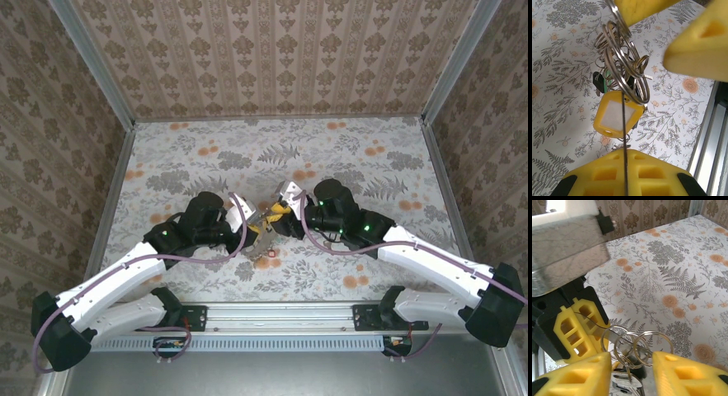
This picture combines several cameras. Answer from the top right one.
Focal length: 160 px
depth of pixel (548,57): 319 mm
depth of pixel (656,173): 73 mm
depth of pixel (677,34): 450 mm
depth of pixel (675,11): 497 mm
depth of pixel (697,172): 288 mm
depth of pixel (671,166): 70 mm
